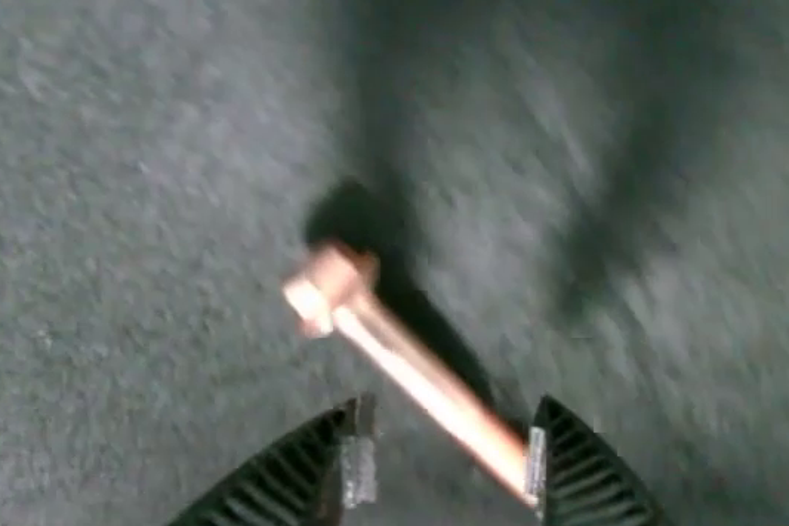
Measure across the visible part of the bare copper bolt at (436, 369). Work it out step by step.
Real span ≈ 5.8 cm
Opposite edges: (302, 265), (517, 433)
Span in pixels = √((517 − 302)² + (433 − 265)²) = 273 px
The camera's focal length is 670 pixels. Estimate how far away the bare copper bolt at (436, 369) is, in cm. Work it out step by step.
Depth = focal length × real span / span in pixels = 670 × 5.8 / 273 = 14.2 cm
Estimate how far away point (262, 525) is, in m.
0.10
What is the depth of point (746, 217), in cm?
11.8
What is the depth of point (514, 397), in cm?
14.1
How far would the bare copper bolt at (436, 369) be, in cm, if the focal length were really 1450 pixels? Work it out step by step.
Depth = focal length × real span / span in pixels = 1450 × 5.8 / 273 = 30.8 cm
